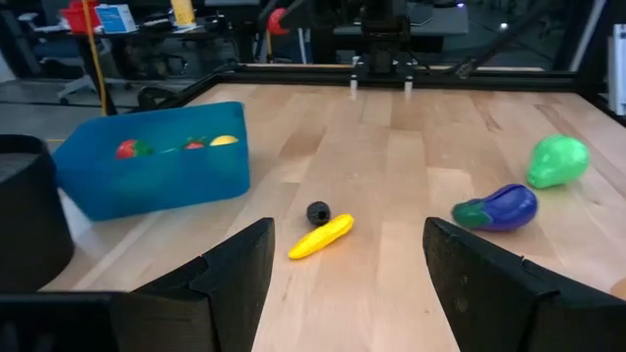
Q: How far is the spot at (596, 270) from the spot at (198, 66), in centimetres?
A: 383.5
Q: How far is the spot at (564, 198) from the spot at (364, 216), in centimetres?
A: 20.4
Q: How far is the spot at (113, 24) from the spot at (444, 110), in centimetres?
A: 210.5
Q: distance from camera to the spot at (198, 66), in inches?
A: 137.9
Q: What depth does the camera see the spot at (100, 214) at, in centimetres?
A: 31.0
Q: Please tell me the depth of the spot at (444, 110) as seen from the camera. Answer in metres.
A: 0.522
